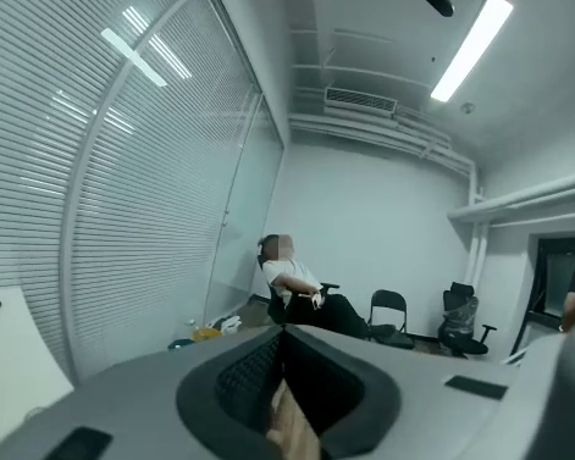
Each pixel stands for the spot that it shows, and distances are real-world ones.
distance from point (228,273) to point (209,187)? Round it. 0.9 metres
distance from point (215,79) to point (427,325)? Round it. 3.5 metres
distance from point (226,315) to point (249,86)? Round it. 2.2 metres
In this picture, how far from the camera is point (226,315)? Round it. 1.8 metres
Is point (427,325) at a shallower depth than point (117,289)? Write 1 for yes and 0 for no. 0
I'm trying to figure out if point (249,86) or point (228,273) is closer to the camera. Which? point (249,86)
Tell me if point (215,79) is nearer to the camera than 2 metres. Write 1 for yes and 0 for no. 1
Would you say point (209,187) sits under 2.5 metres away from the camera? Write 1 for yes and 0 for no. 1
